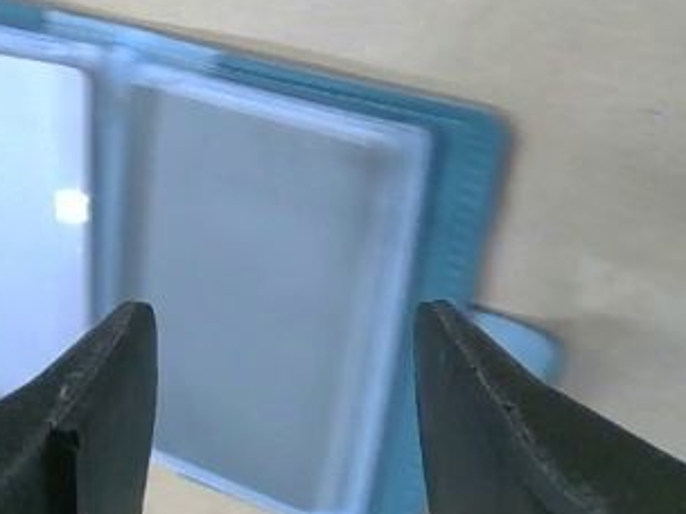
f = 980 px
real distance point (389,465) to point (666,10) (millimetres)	110
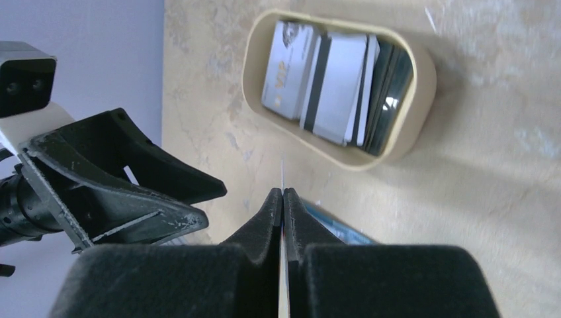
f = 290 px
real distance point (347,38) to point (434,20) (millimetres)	64
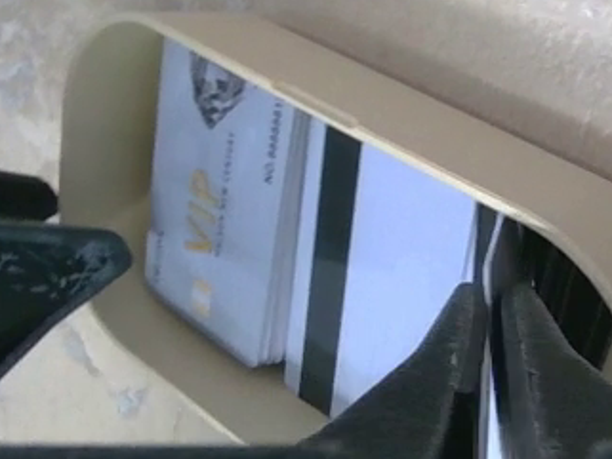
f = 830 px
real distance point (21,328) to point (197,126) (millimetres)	70
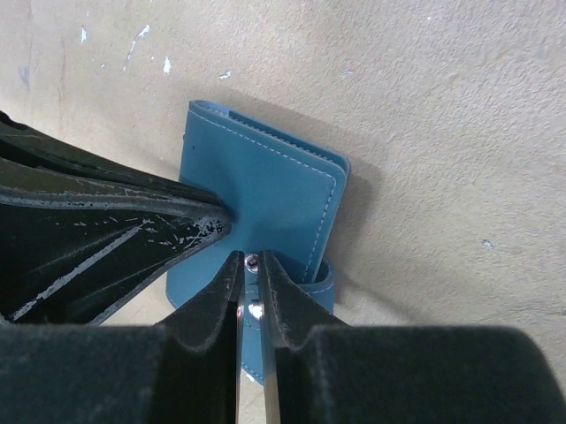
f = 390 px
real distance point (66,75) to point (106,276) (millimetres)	160
